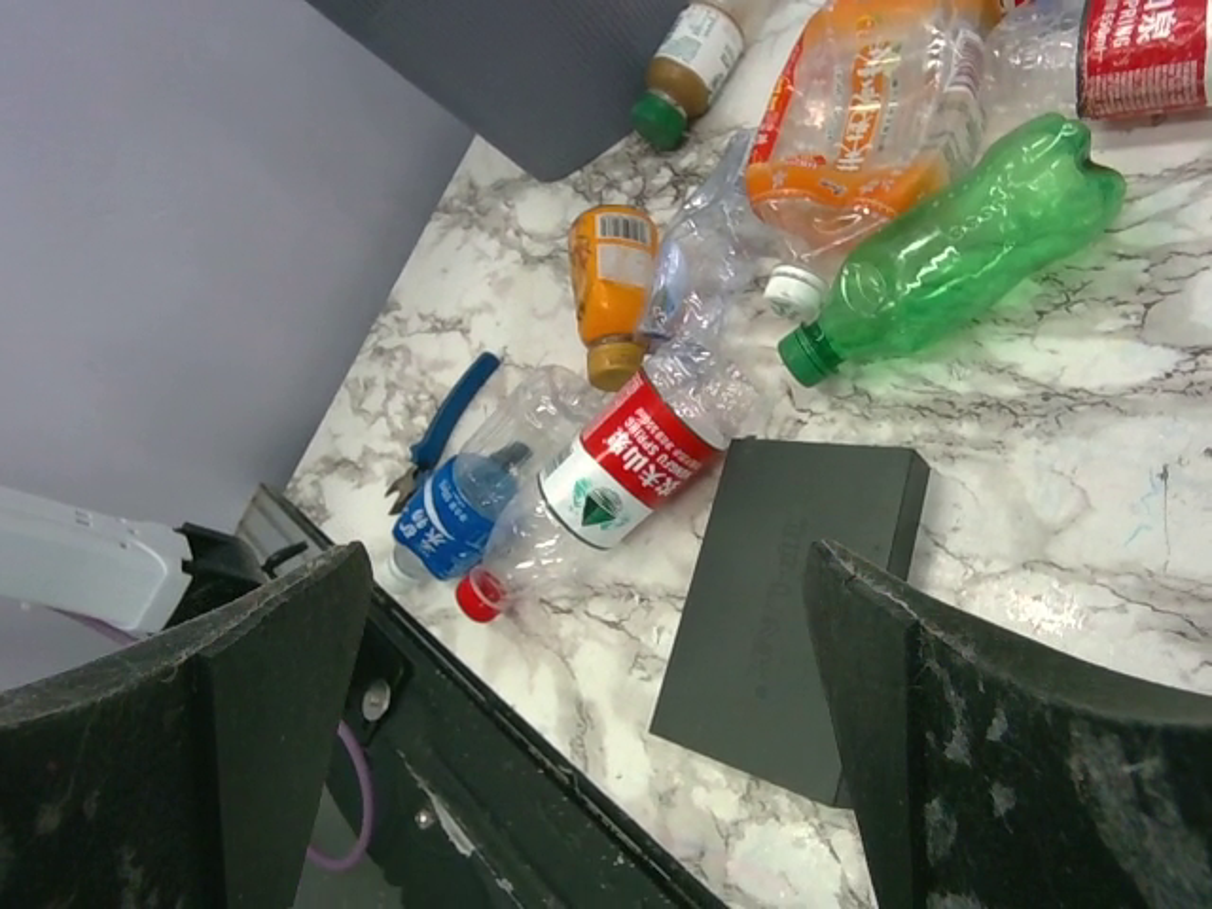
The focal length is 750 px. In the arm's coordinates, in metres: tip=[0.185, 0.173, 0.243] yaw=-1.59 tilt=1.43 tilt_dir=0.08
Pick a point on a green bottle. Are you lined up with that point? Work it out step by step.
Green bottle: at (1033, 203)
Going straight down, the gripper lands at: (943, 725)
Error right in the picture ≈ 0.100 m
Error up in the picture ≈ 0.190 m
Picture right, in the arm's axes = (cos(yaw), sin(yaw)) = (cos(-1.59), sin(-1.59)) = (-0.019, -1.000)
Picture up, in the arm's axes = (-sin(yaw), cos(yaw)) = (1.000, -0.019)
Move = error right × picture right + error up × picture up = 0.100 × (-0.019, -1.000) + 0.190 × (1.000, -0.019) = (0.188, -0.104) m
Goal = tip + move = (0.185, 0.173) + (0.188, -0.104) = (0.373, 0.069) m
Distance to move = √(0.188² + (-0.104)²) = 0.215 m
Lined up (within 0.02 m)? 0.215 ≥ 0.02, so no
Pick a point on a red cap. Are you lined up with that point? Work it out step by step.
Red cap: at (478, 595)
Going straight down, the gripper lands at: (943, 725)
Error right in the picture ≈ -0.245 m
Error up in the picture ≈ 0.103 m
Picture right, in the arm's axes = (cos(yaw), sin(yaw)) = (cos(-1.59), sin(-1.59)) = (-0.019, -1.000)
Picture up, in the arm's axes = (-sin(yaw), cos(yaw)) = (1.000, -0.019)
Move = error right × picture right + error up × picture up = -0.245 × (-0.019, -1.000) + 0.103 × (1.000, -0.019) = (0.108, 0.243) m
Goal = tip + move = (0.185, 0.173) + (0.108, 0.243) = (0.293, 0.416) m
Distance to move = √(0.108² + 0.243²) = 0.266 m
Lined up (within 0.02 m)? 0.266 ≥ 0.02, so no
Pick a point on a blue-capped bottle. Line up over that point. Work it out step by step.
Blue-capped bottle: at (444, 525)
Going straight down, the gripper lands at: (943, 725)
Error right in the picture ≈ -0.271 m
Error up in the picture ≈ 0.154 m
Picture right, in the arm's axes = (cos(yaw), sin(yaw)) = (cos(-1.59), sin(-1.59)) = (-0.019, -1.000)
Picture up, in the arm's axes = (-sin(yaw), cos(yaw)) = (1.000, -0.019)
Move = error right × picture right + error up × picture up = -0.271 × (-0.019, -1.000) + 0.154 × (1.000, -0.019) = (0.159, 0.268) m
Goal = tip + move = (0.185, 0.173) + (0.159, 0.268) = (0.344, 0.441) m
Distance to move = √(0.159² + 0.268²) = 0.312 m
Lined up to begin with (within 0.02 m)? 0.312 ≥ 0.02, so no
